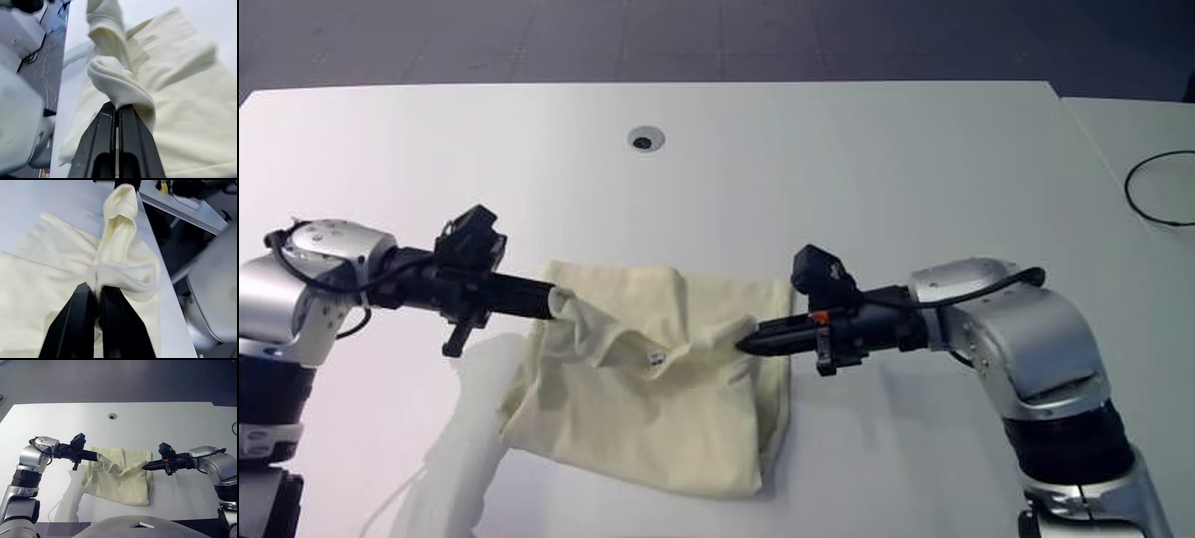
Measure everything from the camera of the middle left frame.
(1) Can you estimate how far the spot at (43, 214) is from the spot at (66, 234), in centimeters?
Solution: Best guess: 7 centimeters.
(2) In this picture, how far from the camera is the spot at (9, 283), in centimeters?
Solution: Approximately 17 centimeters.
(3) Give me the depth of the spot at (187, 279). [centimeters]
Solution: I'd say 31 centimeters.
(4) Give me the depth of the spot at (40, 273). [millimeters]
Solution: It's roughly 201 millimeters from the lens.
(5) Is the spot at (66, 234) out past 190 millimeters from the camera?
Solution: yes
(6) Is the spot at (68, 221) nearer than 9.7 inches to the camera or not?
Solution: no
